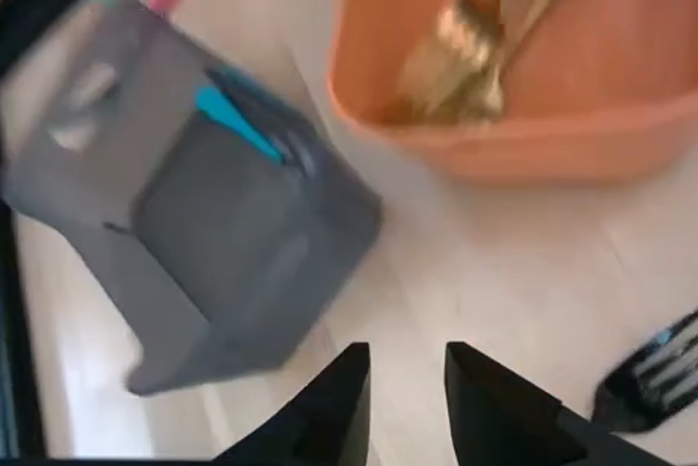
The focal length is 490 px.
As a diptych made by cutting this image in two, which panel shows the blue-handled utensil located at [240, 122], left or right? left
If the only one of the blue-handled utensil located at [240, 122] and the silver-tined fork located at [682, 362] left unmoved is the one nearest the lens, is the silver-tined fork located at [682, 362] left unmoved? yes
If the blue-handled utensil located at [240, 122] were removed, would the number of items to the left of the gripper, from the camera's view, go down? yes
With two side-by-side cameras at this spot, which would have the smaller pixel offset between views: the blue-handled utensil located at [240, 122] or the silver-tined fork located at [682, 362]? the blue-handled utensil
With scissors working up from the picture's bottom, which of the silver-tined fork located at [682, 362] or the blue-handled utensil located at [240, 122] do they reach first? the silver-tined fork
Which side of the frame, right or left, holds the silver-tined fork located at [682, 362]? right
